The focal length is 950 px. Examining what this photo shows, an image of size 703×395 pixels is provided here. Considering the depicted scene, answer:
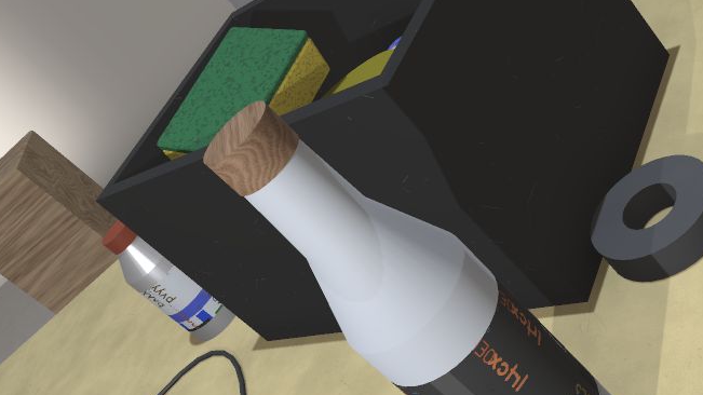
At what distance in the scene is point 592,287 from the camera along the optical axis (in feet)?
1.674

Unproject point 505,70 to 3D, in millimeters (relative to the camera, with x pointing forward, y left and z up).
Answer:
(495, -81, 67)

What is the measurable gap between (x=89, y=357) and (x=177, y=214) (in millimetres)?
407

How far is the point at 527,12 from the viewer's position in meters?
0.517

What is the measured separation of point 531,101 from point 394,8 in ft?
0.632

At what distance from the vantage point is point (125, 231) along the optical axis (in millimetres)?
761

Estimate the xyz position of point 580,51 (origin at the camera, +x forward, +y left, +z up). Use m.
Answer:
(0.543, -0.133, 0.085)

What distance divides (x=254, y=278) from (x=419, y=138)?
0.773 feet

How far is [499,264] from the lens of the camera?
51.3 cm

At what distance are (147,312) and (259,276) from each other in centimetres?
33.3

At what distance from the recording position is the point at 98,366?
36.83 inches

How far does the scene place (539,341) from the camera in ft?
1.232

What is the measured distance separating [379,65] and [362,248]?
308 mm

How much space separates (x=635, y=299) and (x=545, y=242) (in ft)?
0.179

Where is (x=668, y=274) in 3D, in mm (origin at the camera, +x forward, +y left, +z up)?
(474, -162, -39)

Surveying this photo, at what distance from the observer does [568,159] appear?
0.517 metres

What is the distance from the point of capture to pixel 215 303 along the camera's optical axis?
78.8cm

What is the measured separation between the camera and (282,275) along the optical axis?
63.1 centimetres
